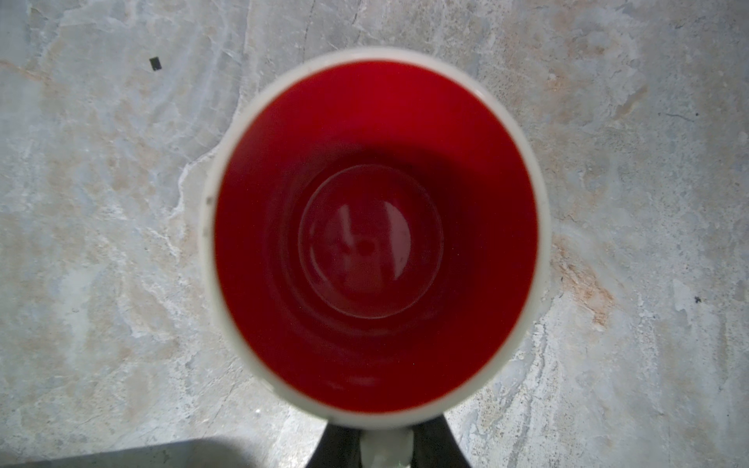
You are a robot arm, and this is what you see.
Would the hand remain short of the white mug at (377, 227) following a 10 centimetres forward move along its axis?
no
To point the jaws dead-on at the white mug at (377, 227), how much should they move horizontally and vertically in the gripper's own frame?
0.3 centimetres to the left, then 3.0 centimetres up
